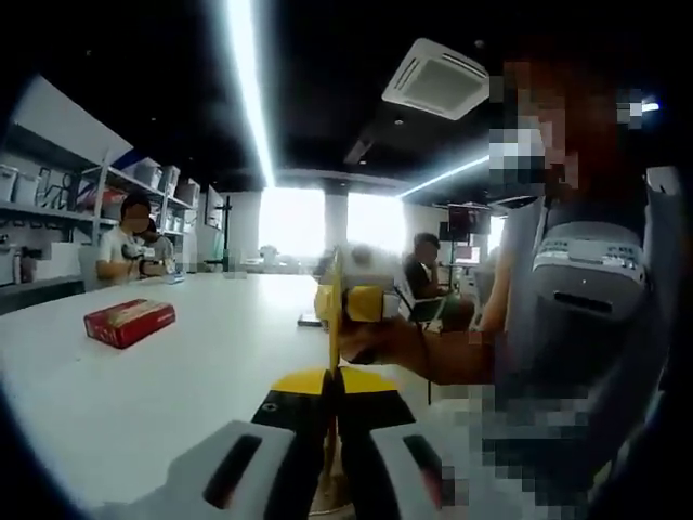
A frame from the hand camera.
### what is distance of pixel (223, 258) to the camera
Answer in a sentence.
Pixel (223, 258) appears at a camera distance of 2.038 m.

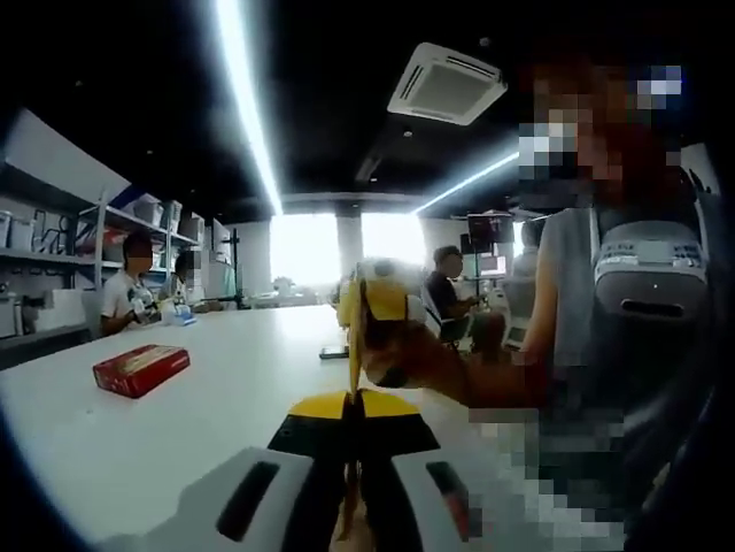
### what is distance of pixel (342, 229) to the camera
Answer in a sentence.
Pixel (342, 229) appears at a camera distance of 5.286 m.

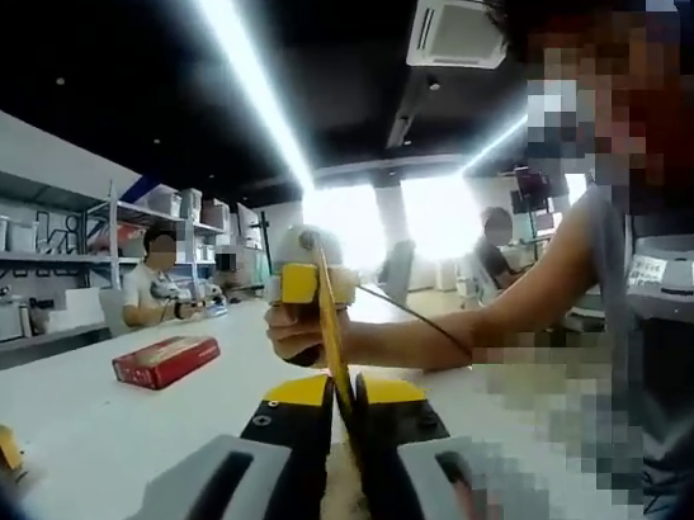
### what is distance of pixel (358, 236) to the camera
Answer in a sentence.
Pixel (358, 236) appears at a camera distance of 4.946 m.

